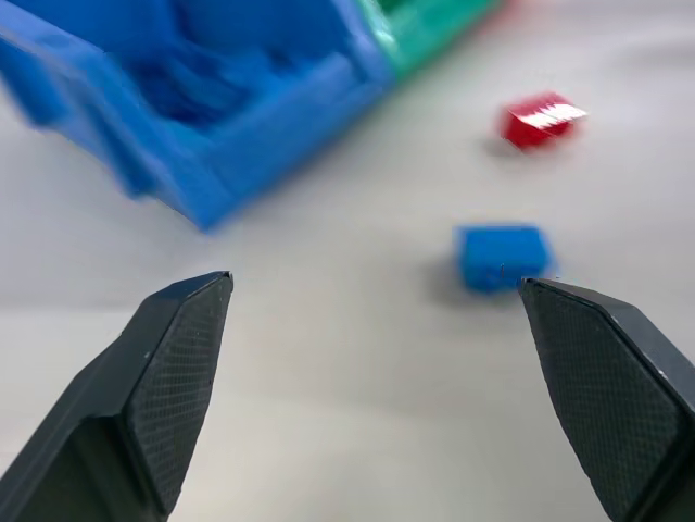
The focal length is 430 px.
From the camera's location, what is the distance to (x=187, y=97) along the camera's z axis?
0.234 metres

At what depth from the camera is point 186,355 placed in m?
0.073

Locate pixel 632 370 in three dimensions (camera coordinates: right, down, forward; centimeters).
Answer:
(4.3, 1.6, 6.4)

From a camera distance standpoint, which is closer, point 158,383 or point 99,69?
point 158,383

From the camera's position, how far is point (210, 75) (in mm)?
236

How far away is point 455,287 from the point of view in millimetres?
158

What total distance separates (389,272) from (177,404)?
0.107m

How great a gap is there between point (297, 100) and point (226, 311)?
107 mm

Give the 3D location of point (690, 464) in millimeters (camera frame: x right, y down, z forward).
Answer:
(46, 27, 57)

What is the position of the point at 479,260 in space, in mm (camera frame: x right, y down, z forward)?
(47, -1, 153)

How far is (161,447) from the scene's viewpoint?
0.065 m

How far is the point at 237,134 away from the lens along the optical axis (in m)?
0.161

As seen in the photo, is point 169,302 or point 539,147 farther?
point 539,147

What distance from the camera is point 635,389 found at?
6.4cm

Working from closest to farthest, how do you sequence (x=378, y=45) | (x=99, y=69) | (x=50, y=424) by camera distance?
(x=50, y=424)
(x=99, y=69)
(x=378, y=45)

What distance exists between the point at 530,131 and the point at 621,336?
0.537ft

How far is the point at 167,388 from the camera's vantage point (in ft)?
0.219

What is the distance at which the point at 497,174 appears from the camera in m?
0.198

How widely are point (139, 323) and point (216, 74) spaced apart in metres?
0.205

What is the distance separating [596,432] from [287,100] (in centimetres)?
15.1

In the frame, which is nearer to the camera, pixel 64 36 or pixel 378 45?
pixel 64 36

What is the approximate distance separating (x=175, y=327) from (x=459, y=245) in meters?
0.123

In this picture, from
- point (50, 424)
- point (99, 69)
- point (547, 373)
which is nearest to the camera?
point (50, 424)
